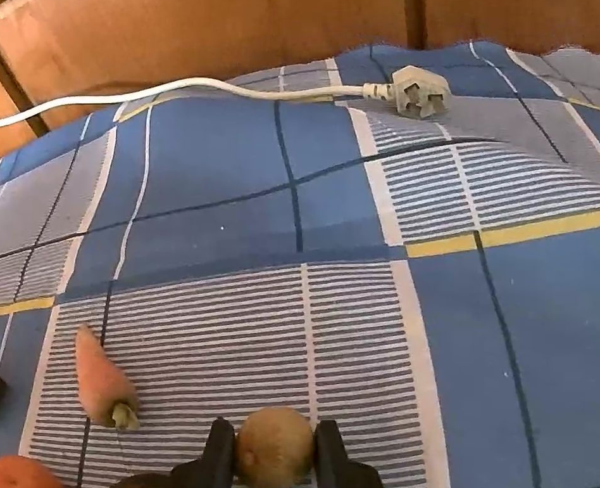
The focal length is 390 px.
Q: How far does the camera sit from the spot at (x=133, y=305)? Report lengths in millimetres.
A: Roughly 165 mm.
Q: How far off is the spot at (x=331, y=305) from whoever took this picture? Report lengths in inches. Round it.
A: I'd say 6 in.
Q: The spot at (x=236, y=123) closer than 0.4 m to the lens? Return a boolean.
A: True
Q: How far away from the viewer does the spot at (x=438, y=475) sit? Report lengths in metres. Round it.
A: Its depth is about 0.10 m.
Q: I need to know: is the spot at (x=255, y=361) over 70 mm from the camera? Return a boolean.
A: True
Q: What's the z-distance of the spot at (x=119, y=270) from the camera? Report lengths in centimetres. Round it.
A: It's about 18 cm away.
